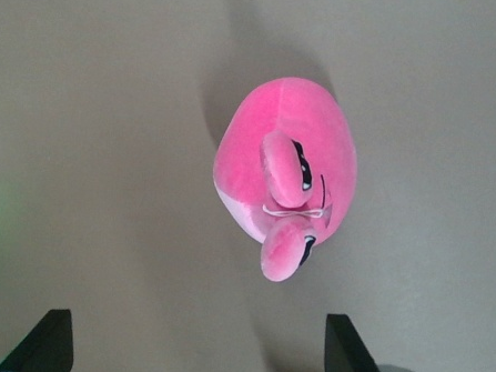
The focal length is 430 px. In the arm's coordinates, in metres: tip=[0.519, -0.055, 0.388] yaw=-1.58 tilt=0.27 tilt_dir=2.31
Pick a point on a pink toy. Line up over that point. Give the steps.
Pink toy: pixel (285, 158)
Going straight down, the gripper lands at: (265, 177)
Gap right in the image: about 0.020 m
Gap up in the image: about 0.027 m
Image right, in the arm's axes = (cos(yaw), sin(yaw)) = (cos(-1.58), sin(-1.58)) = (-0.009, -1.000)
Image up, in the arm's axes = (-sin(yaw), cos(yaw)) = (1.000, -0.009)
Move = gap right * image right + gap up * image up = 0.020 * (-0.009, -1.000) + 0.027 * (1.000, -0.009) = (0.027, -0.020) m
Goal = tip + move = (0.519, -0.055) + (0.027, -0.020) = (0.546, -0.075) m
Distance to move = sqrt(0.027^2 + (-0.020)^2) = 0.034 m
Lined up to begin with (within 0.02 m)? 0.034 >= 0.02, so no
